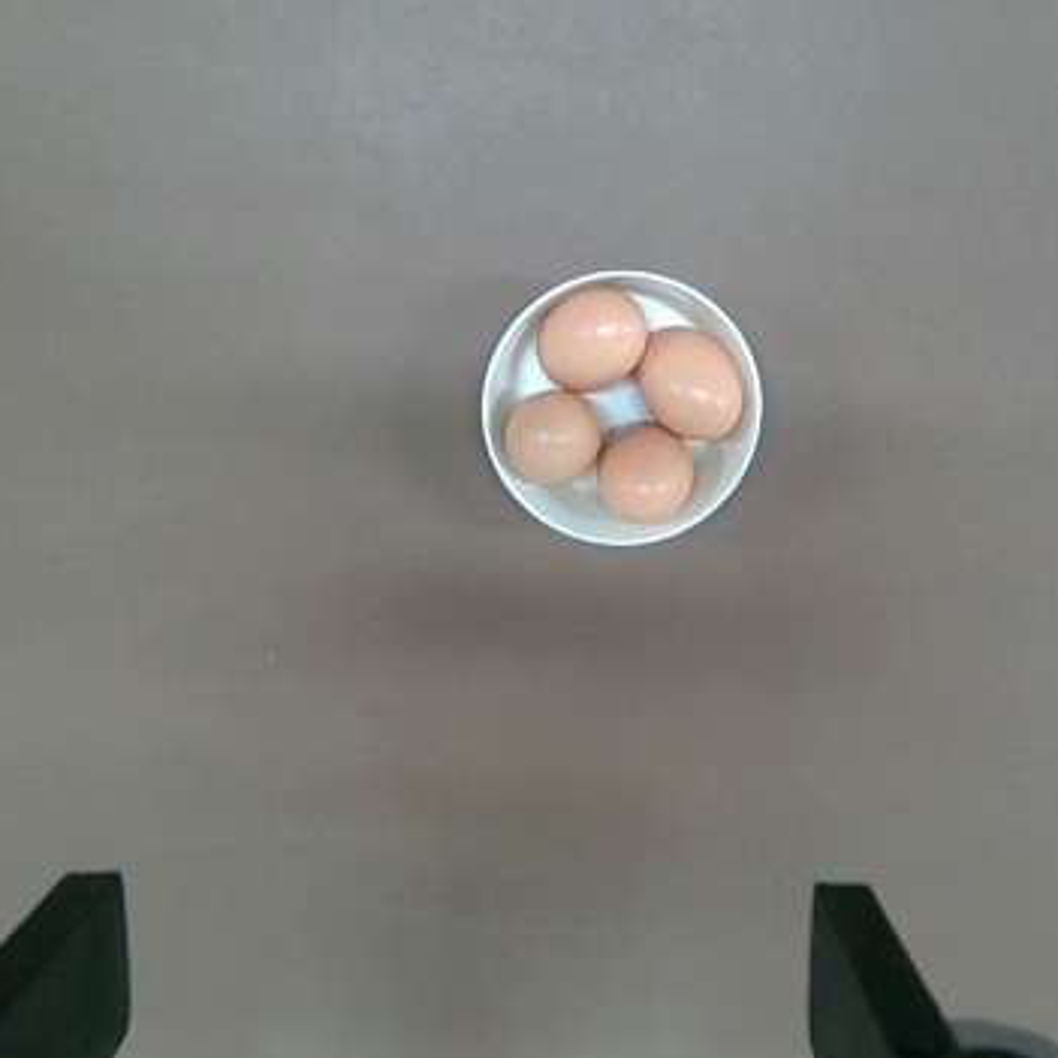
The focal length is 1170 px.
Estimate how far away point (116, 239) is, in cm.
52.8
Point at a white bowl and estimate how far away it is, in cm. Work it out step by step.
Position in the image: (571, 507)
Endpoints: (483, 408), (761, 408)
Size in the image = 761 − 483 = 278 px
Actual size ≈ 12.0 cm
Depth = focal length × actual size / size in the image = 1170 × 12.0 / 278 = 50.5 cm
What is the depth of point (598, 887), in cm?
61.0
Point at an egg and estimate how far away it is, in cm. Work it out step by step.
Position in the image: (592, 339)
Endpoints: (541, 355), (644, 321)
Size in the image = √((644 − 541)² + (355 − 321)²) = 108 px
Actual size ≈ 4.6 cm
Depth = focal length × actual size / size in the image = 1170 × 4.6 / 108 = 49.8 cm
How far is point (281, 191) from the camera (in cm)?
52.3
